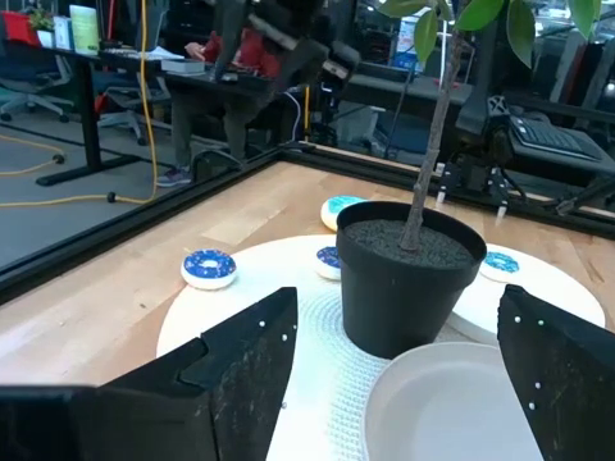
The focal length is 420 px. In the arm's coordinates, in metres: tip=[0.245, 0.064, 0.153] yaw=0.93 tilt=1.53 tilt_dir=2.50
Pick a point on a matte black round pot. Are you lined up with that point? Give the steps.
Matte black round pot: pixel (400, 295)
Going straight down, the gripper lands: below the picture
Error right in the picture ≈ 0.032 m
Error up in the picture ≈ 0.168 m
Picture right, in the arm's axes = (cos(yaw), sin(yaw)) = (cos(0.93), sin(0.93)) = (0.598, 0.802)
Picture up, in the arm's axes = (-sin(yaw), cos(yaw)) = (-0.802, 0.598)
Move = error right * picture right + error up * picture up = 0.032 * (0.598, 0.802) + 0.168 * (-0.802, 0.598) = (-0.116, 0.126) m
New position = tip + move = (0.245, 0.064) + (-0.116, 0.126) = (0.129, 0.190) m
Distance to move = sqrt((-0.116)^2 + 0.126^2) = 0.171 m
Lined up (within 0.02 m)? 0.171 >= 0.02, so no
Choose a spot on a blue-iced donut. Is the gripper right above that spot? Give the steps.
Blue-iced donut: pixel (209, 266)
Going straight down, the gripper lands: below the picture
Error right in the picture ≈ -0.132 m
Error up in the picture ≈ 0.252 m
Picture right, in the arm's axes = (cos(yaw), sin(yaw)) = (cos(0.93), sin(0.93)) = (0.598, 0.802)
Picture up, in the arm's axes = (-sin(yaw), cos(yaw)) = (-0.802, 0.598)
Move = error right * picture right + error up * picture up = -0.132 * (0.598, 0.802) + 0.252 * (-0.802, 0.598) = (-0.281, 0.045) m
New position = tip + move = (0.245, 0.064) + (-0.281, 0.045) = (-0.036, 0.109) m
Distance to move = sqrt((-0.281)^2 + 0.045^2) = 0.285 m
Lined up (within 0.02 m)? 0.285 >= 0.02, so no
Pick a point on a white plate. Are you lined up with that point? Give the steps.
White plate: pixel (442, 410)
Going straight down, the gripper lands: below the picture
Error right in the picture ≈ 0.076 m
Error up in the picture ≈ 0.133 m
Picture right, in the arm's axes = (cos(yaw), sin(yaw)) = (cos(0.93), sin(0.93)) = (0.598, 0.802)
Picture up, in the arm's axes = (-sin(yaw), cos(yaw)) = (-0.802, 0.598)
Move = error right * picture right + error up * picture up = 0.076 * (0.598, 0.802) + 0.133 * (-0.802, 0.598) = (-0.061, 0.140) m
New position = tip + move = (0.245, 0.064) + (-0.061, 0.140) = (0.184, 0.204) m
Distance to move = sqrt((-0.061)^2 + 0.140^2) = 0.153 m
Lined up (within 0.02 m)? 0.153 >= 0.02, so no
